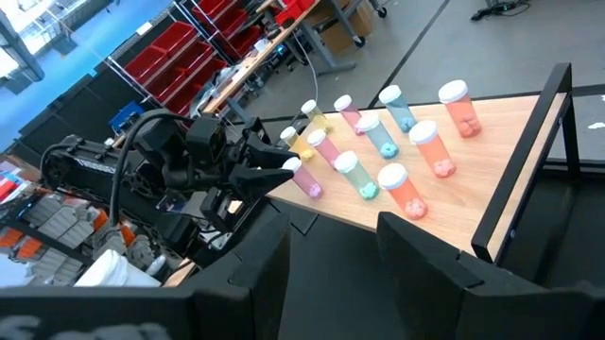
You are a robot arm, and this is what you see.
(1) How far ahead of the fingertips is the yellow bottle at (309, 109), measured along the gripper's pointing direction? Answer in cm.
Solution: 42.0cm
(2) How far ahead of the fingertips is the pink medicine bottle at (455, 97), measured along the gripper's pointing direction? Answer in cm.
Solution: 21.5cm
(3) Estimate the left/right move needed to align the gripper with the yellow bottle at (309, 109). Answer in cm.
Solution: left by 0.2cm
(4) I need to line up with the pink medicine bottle at (455, 97). How far sideways? Answer in cm.
Solution: right by 14.0cm
(5) Per the end effector's camera, does it need to go up or down to point at the pink medicine bottle at (455, 97)?
Solution: up
